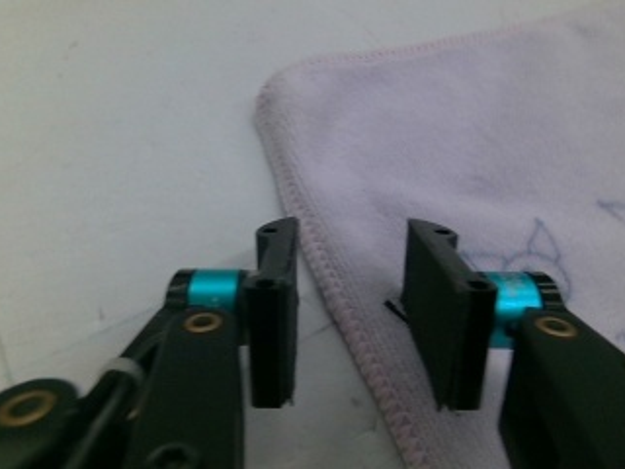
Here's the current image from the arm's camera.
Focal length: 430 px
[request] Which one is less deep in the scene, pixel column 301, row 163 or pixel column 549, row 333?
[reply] Pixel column 549, row 333.
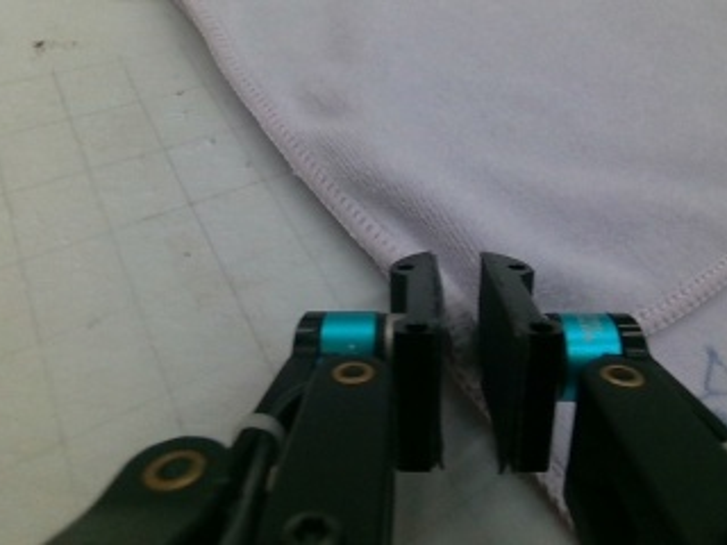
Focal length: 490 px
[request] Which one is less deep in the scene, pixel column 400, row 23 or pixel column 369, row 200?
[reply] Pixel column 369, row 200.
